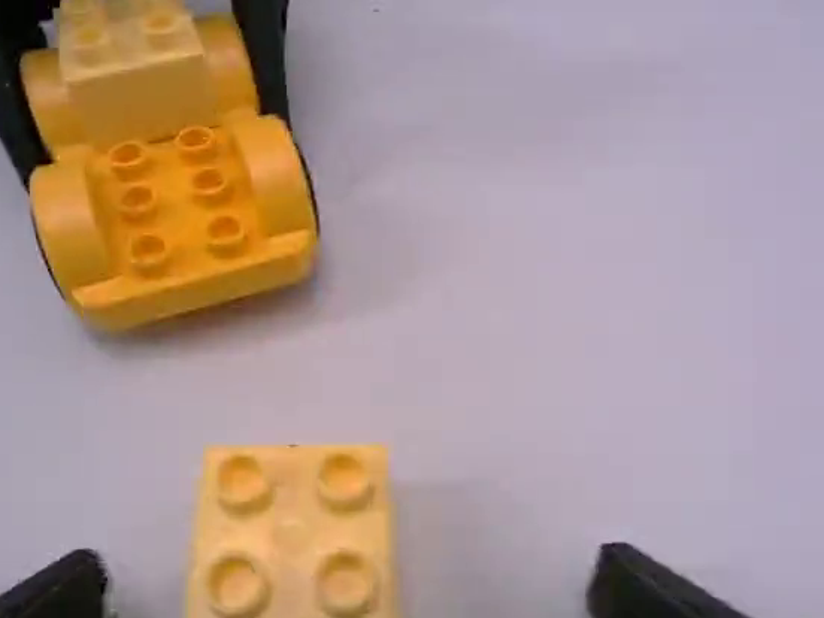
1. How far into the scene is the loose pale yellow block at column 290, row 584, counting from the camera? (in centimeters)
~8.1 cm
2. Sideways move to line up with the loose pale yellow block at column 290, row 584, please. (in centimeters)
0.9 cm to the left
